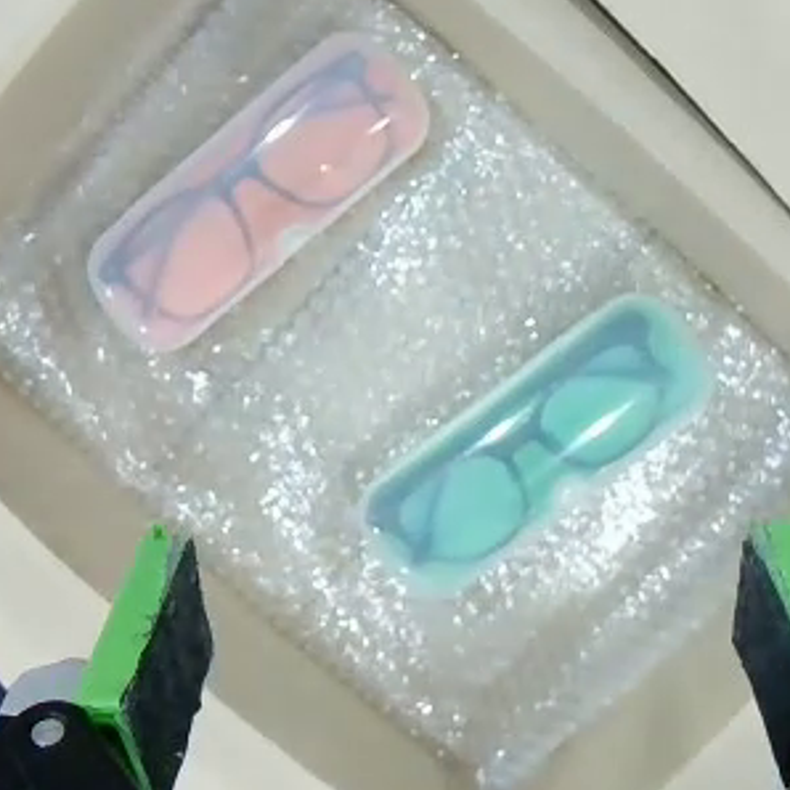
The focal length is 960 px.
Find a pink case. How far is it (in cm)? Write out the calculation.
Location: (263, 186)
Edges: (112, 316), (402, 68)
Span in the image = sqrt((402 - 112)^2 + (316 - 68)^2) = 382 px
True span: about 17.4 cm
Depth = focal length * true span / span in the image = 960 * 17.4 / 382 = 43.7 cm
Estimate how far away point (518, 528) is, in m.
0.387
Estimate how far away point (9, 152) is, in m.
0.360
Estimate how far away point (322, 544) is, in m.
0.409
